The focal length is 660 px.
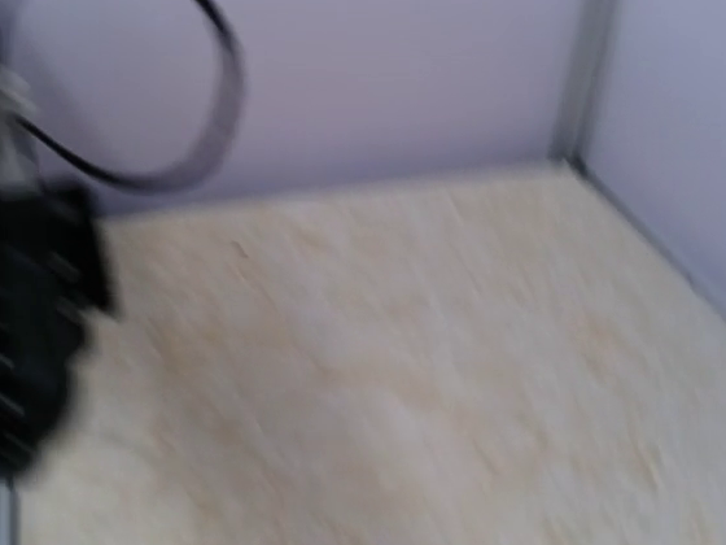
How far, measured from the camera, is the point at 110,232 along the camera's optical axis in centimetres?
70.7

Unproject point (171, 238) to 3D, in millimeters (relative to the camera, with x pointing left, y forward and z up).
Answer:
(209, 708, 38)

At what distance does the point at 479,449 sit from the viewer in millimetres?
521

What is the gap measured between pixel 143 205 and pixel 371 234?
28.1cm

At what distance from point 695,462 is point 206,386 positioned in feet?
1.40

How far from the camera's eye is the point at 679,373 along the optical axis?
0.61m

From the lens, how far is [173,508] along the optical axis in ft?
1.48

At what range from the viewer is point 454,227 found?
0.77m

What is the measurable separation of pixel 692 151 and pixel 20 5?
2.492 feet

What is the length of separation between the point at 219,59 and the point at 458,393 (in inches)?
17.33

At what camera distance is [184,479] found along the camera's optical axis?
0.47 meters

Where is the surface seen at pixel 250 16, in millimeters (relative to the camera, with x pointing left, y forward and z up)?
(121, 688, 279)

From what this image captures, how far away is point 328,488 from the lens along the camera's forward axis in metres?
0.48

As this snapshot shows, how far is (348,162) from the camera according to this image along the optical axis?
33.35 inches

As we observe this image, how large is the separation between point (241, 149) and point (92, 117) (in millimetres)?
180

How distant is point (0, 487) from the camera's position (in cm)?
44.4

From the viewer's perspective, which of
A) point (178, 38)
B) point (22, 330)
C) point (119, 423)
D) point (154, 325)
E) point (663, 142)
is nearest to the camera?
point (22, 330)

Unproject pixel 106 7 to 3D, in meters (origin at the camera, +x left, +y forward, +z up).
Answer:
(0.261, 0.625, 0.273)

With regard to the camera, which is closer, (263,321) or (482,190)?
(263,321)

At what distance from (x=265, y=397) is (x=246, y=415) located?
0.02m

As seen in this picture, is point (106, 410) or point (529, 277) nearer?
point (106, 410)

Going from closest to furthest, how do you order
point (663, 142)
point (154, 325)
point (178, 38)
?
1. point (154, 325)
2. point (178, 38)
3. point (663, 142)

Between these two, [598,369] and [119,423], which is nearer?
[119,423]
